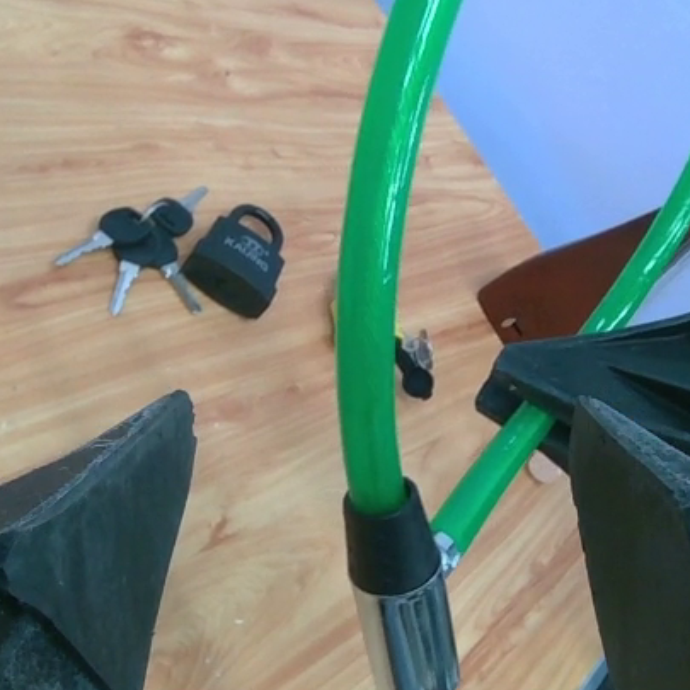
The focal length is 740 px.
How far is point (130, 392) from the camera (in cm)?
38.9
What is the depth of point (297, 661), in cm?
36.9
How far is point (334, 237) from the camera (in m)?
0.568
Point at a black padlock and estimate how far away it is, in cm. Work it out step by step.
Position in the image: (232, 264)
Endpoints: (208, 232), (275, 282)
Span in the image = √((275 − 208)² + (282 − 232)²) = 84 px
Physical span ≈ 5.1 cm
Distance = focal length × physical span ÷ span in the image = 740 × 5.1 ÷ 84 = 44.9 cm
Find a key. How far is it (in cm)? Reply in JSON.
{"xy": [121, 227], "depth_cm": 42.7}
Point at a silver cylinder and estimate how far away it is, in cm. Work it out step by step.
Position in the image: (408, 627)
Endpoints: (369, 654), (454, 638)
Span in the image = √((454 − 369)² + (654 − 638)²) = 86 px
Physical span ≈ 2.0 cm
Distance = focal length × physical span ÷ span in the image = 740 × 2.0 ÷ 86 = 17.2 cm
